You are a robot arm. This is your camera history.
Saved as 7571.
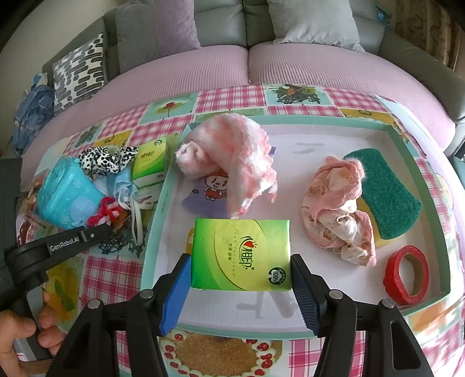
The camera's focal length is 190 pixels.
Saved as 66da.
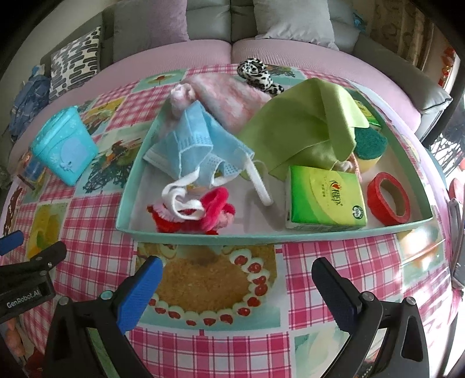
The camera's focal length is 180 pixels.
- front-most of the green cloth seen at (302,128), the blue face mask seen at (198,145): The blue face mask.
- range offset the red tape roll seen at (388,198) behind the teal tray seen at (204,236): 0.033 m.
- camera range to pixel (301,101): 0.121 m.
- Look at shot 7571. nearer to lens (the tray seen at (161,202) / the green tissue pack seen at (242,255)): The green tissue pack.
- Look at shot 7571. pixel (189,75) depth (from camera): 0.446 m.
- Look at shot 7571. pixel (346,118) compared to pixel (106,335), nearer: Pixel (106,335).
